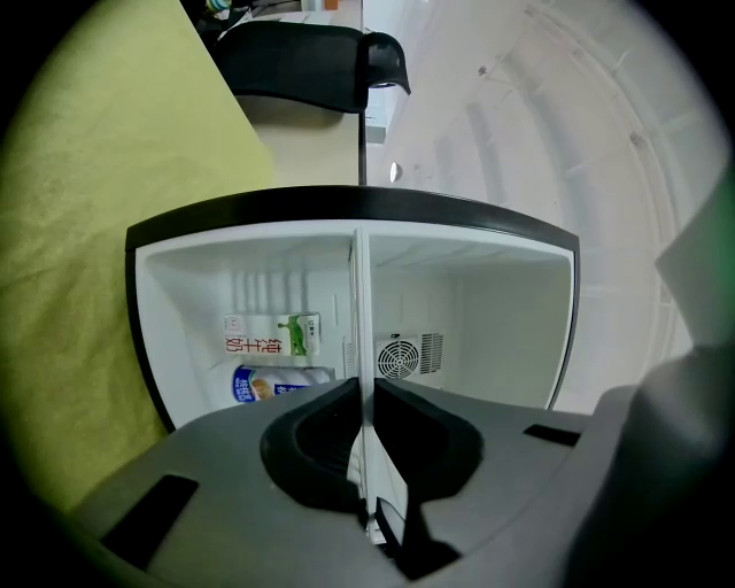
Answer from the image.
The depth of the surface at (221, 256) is 122 mm.
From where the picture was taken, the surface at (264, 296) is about 243 mm away.
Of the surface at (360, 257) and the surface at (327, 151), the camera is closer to the surface at (360, 257).
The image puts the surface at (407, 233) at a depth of 102 mm.
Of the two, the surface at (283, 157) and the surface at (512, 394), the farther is the surface at (283, 157).
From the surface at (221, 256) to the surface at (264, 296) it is 131 mm.
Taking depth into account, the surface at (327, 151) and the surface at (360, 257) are 540 mm apart.
